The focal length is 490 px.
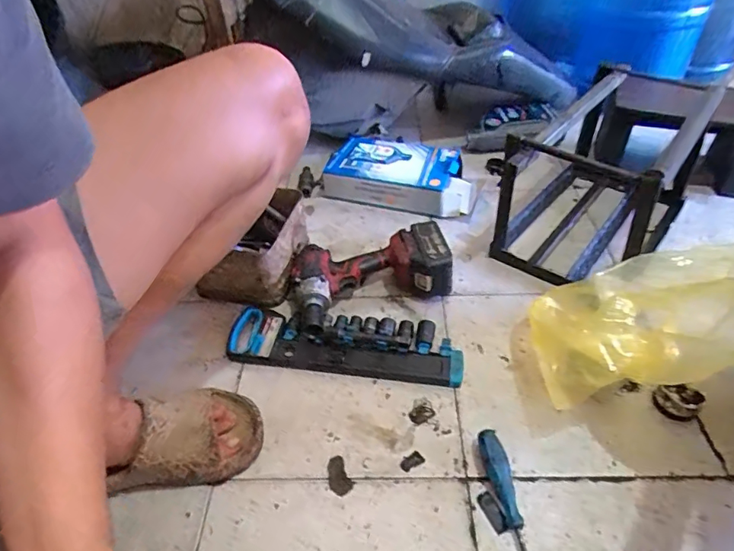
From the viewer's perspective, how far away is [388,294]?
0.791 m

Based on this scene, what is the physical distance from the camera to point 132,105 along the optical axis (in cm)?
42.9

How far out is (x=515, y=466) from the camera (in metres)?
0.571

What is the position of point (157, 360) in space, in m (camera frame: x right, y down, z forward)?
(-0.309, 0.126, 0.718)

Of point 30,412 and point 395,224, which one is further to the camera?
point 395,224

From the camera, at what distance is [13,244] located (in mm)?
297

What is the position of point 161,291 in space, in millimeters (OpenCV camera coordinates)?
(-206, 16, 488)

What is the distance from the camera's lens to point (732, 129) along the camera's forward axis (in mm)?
918

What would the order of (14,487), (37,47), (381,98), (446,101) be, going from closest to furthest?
(37,47), (14,487), (381,98), (446,101)

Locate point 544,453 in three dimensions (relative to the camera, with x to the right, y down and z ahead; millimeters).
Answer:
(214, 216, 586)

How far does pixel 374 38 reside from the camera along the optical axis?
89.1 centimetres

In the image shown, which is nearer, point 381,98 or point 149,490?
point 149,490

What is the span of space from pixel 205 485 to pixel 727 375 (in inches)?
27.42

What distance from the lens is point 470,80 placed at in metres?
1.013

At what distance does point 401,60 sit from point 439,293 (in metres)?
0.489

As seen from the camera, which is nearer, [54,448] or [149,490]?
[54,448]

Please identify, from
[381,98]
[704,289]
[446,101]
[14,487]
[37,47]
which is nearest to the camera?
[37,47]

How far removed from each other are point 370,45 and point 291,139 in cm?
51.8

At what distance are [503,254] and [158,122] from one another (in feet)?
1.925

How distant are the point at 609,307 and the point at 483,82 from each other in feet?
2.039

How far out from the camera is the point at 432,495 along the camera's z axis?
1.819 ft

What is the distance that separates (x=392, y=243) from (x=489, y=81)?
0.475m

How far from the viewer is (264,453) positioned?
23.41 inches
